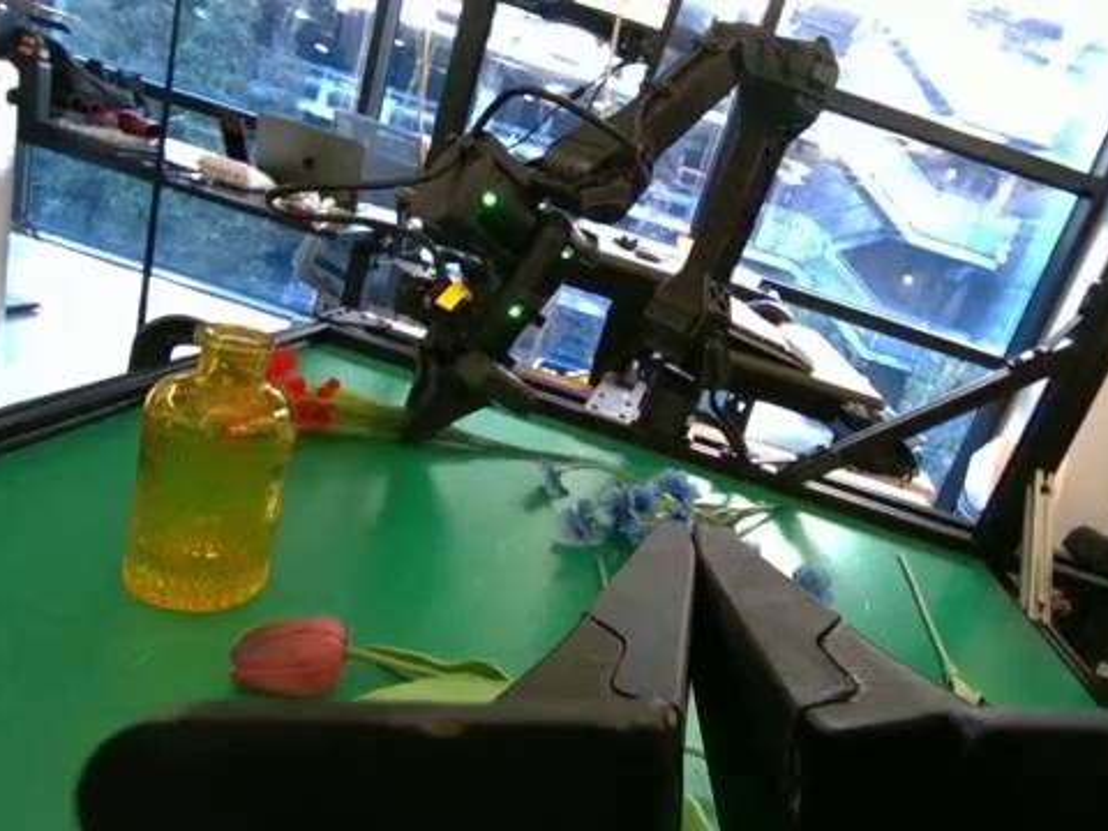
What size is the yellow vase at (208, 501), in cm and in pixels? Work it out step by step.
Physical span ≈ 13.5 cm
Edge pixels: (194, 609), (231, 326)
Span in the image = √((231 - 194)² + (609 - 326)²) = 285 px
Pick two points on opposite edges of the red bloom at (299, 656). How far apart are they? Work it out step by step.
Physical span ≈ 4.6 cm
Edge pixels: (231, 656), (345, 656)
Span in the image = 345 - 231 = 114 px
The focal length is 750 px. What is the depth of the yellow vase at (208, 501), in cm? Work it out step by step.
Distance = focal length · physical span / span in the image = 750 · 13.5 / 285 = 35.5 cm
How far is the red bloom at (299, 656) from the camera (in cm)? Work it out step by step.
Distance = focal length · physical span / span in the image = 750 · 4.6 / 114 = 30.3 cm
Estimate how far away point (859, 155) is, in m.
3.382
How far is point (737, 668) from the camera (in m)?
0.076
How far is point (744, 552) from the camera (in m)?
0.092
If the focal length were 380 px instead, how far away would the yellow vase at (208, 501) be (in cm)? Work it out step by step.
Distance = focal length · physical span / span in the image = 380 · 13.5 / 285 = 18.0 cm
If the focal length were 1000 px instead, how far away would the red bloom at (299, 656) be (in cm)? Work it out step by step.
Distance = focal length · physical span / span in the image = 1000 · 4.6 / 114 = 40.4 cm
